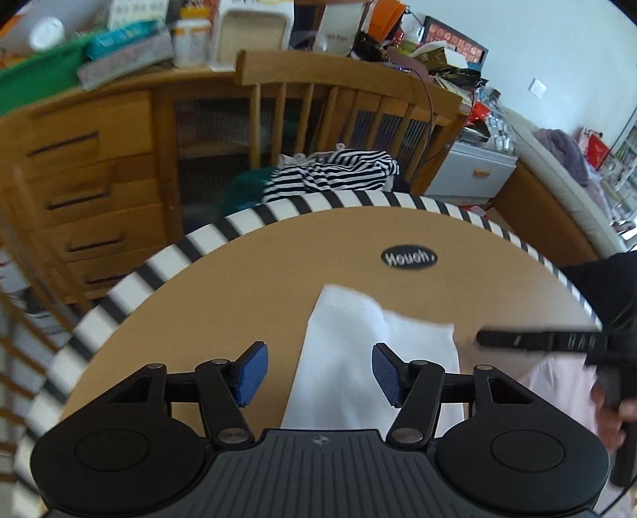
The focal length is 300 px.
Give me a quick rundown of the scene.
A black two-fingered gripper is over a round brown table with a black-and-white striped rim, and a white cloth lies on top. A hand holding a black device comes in from the right. Behind are wooden chairs, a cluttered wooden desk with drawers, and a bed.
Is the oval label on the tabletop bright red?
No, it's black.
Where along the depth axis is the wooden chair @ (339, 80), counting from the camera?
About 452 millimetres from the camera.
Report the depth value at the black oval label @ (410, 257).
Looks like 320 millimetres.
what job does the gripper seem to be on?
Handling or folding a white cloth
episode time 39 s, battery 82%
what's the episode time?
The episode time is 39 s.
